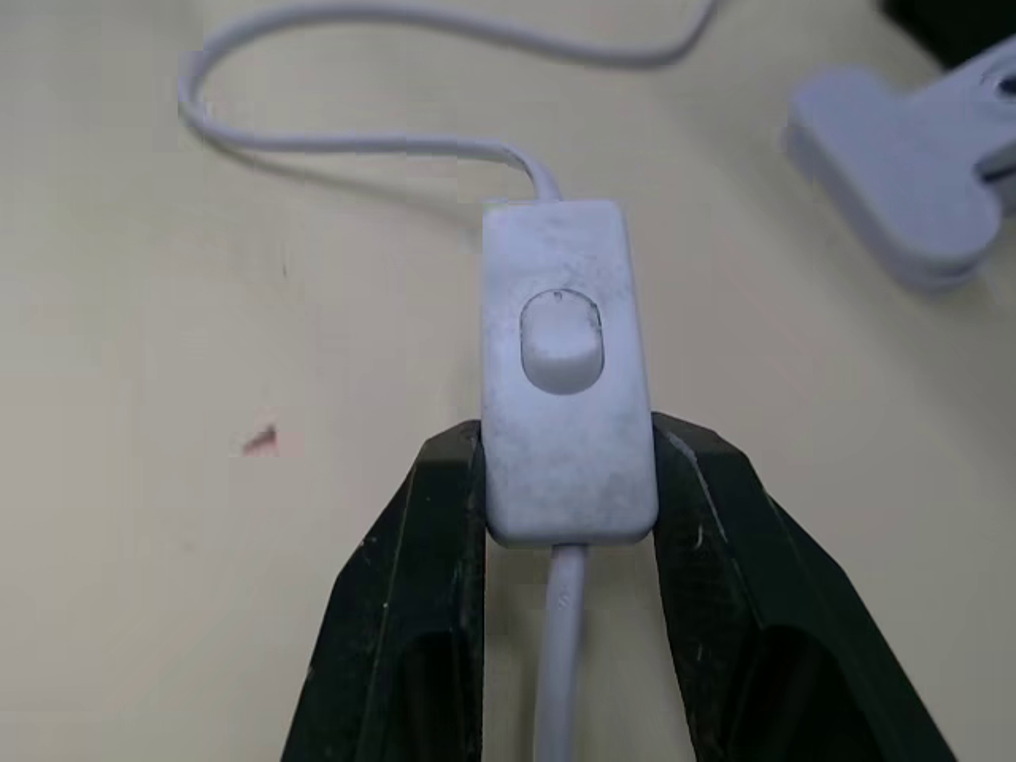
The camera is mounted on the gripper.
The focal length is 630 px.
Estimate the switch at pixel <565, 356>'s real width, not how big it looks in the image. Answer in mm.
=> 11 millimeters
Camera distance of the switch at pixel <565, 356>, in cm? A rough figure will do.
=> 9 centimeters
